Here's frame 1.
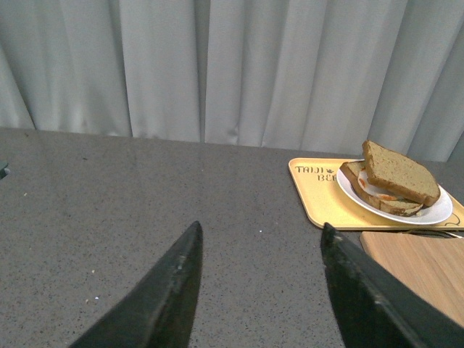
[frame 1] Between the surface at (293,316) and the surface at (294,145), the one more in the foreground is the surface at (293,316).
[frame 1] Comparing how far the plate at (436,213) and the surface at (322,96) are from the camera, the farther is the surface at (322,96).
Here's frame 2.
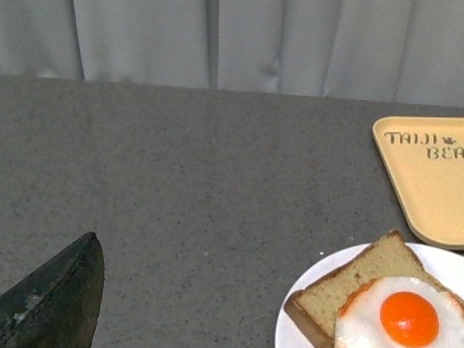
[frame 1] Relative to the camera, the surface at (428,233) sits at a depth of 50cm.
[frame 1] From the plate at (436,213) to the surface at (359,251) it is 54cm.
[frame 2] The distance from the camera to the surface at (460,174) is 58cm.
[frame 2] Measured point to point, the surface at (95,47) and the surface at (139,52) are 6cm apart.
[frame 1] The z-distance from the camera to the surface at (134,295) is 7cm.
